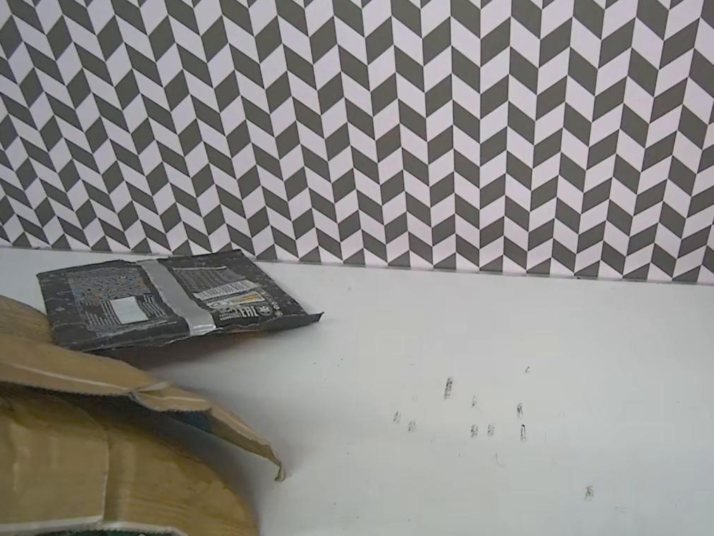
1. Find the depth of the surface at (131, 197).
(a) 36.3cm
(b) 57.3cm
b
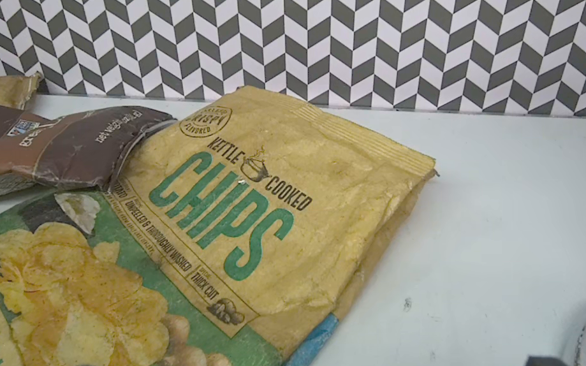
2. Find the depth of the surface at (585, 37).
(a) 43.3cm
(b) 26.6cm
a
